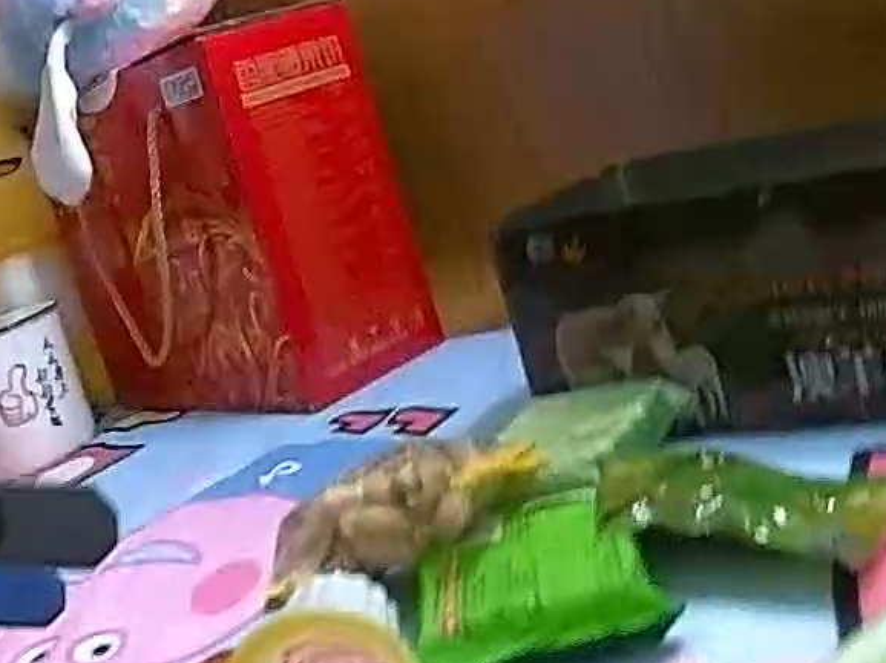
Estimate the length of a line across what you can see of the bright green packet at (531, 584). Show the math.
Actual size ≈ 5.7 cm
Endpoints: (417, 613), (642, 557)
Apparent size = √((642 - 417)² + (613 - 557)²) = 232 px
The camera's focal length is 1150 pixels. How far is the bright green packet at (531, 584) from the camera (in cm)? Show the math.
Depth = focal length · actual size / apparent size = 1150 · 5.7 / 232 = 28.3 cm
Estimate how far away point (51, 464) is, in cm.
60.0
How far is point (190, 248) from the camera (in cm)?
56.3
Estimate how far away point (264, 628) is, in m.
0.238
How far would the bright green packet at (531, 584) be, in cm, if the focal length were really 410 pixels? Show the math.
Depth = focal length · actual size / apparent size = 410 · 5.7 / 232 = 10.1 cm
